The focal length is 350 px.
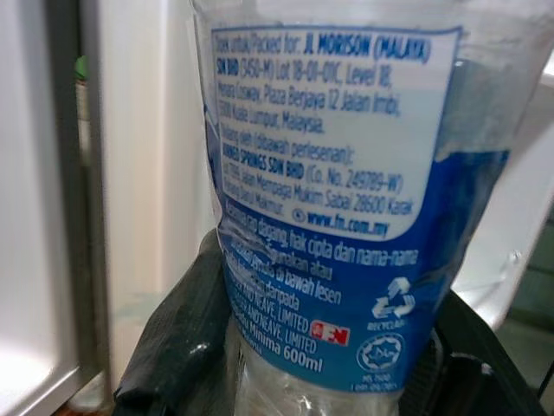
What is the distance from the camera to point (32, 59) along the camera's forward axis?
19.0 centimetres

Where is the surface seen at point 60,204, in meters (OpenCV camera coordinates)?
(-0.139, -0.003, 0.216)

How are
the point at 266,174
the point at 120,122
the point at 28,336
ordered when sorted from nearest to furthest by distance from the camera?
the point at 266,174 → the point at 120,122 → the point at 28,336

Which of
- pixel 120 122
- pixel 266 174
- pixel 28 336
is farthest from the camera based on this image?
pixel 28 336

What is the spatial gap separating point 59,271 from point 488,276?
36.9 centimetres

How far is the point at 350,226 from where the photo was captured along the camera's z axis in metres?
0.055

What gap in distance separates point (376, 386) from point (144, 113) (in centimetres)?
15.0

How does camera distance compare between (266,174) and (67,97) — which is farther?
(67,97)

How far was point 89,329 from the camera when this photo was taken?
246 mm

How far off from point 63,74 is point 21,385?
0.213 metres

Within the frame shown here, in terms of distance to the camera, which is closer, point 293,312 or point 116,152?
point 293,312

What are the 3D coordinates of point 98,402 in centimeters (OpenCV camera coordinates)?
(-13.5, 14.0, 25.4)

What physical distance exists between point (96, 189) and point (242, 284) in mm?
158

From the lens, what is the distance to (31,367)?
0.250 metres

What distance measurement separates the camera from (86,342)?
252 millimetres

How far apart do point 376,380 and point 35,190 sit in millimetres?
232

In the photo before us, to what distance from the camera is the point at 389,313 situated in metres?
0.058

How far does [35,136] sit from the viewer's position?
0.671ft

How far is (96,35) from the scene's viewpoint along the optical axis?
0.524ft

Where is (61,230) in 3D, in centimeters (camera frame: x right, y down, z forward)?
(-14.1, 1.2, 22.1)

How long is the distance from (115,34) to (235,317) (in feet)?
0.489

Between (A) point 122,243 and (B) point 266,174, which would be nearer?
(B) point 266,174

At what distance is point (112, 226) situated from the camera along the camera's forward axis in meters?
0.191
